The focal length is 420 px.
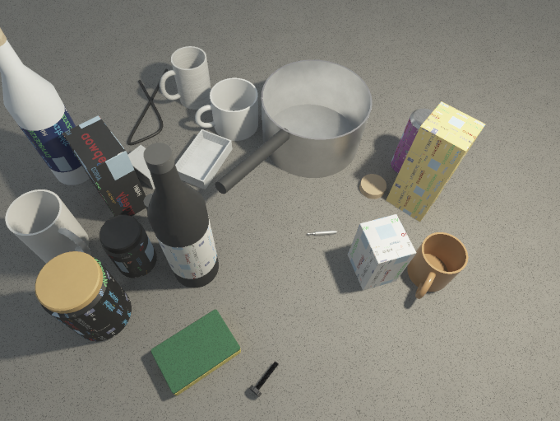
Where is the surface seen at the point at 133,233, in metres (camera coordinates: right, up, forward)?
(-0.216, -0.034, 0.613)

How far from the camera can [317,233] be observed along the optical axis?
2.417 ft

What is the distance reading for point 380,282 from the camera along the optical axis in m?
0.680

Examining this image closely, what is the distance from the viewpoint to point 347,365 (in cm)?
63.1

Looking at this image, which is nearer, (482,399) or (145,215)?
(482,399)

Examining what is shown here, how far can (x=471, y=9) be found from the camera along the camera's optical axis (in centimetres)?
110.0

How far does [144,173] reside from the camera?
756 mm

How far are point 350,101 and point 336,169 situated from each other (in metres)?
0.149

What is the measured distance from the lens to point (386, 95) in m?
0.927

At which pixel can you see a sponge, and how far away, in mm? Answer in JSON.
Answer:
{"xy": [195, 352], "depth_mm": 607}

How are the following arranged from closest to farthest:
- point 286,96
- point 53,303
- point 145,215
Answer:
point 53,303
point 145,215
point 286,96

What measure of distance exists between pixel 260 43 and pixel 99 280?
705mm

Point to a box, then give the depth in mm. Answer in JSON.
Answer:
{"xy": [380, 251], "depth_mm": 608}

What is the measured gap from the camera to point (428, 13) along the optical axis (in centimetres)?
108.6

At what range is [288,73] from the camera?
81.6 centimetres

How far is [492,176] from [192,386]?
2.183ft

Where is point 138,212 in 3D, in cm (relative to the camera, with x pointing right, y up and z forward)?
(-25.6, -0.4, 75.4)

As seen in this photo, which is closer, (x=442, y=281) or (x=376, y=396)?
(x=376, y=396)

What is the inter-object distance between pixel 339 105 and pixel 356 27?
0.983 ft

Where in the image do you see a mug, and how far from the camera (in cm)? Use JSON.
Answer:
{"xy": [441, 258], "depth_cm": 71.7}
